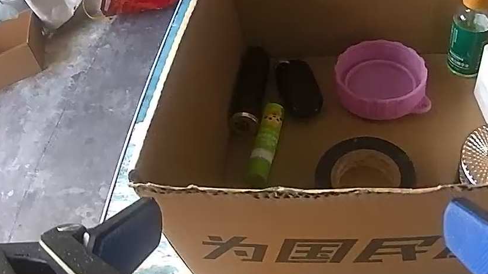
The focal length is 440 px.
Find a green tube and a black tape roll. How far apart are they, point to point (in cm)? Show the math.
Green tube: pixel (265, 135), depth ≈ 32.1 cm
Black tape roll: pixel (363, 163), depth ≈ 30.1 cm
Difference in the image plane ≈ 7.2 cm
Depth difference = 32.1 - 30.1 = 2.0 cm
Distance = √(difference in the image plane² + depth difference²) = √(7.2² + 2.0²) = 7.5 cm
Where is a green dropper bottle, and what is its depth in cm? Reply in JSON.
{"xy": [471, 27], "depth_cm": 33.4}
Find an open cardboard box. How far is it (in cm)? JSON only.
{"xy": [358, 246], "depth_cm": 20.4}
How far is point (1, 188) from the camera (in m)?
0.896
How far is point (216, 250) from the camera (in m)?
0.219
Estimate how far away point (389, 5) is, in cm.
35.9
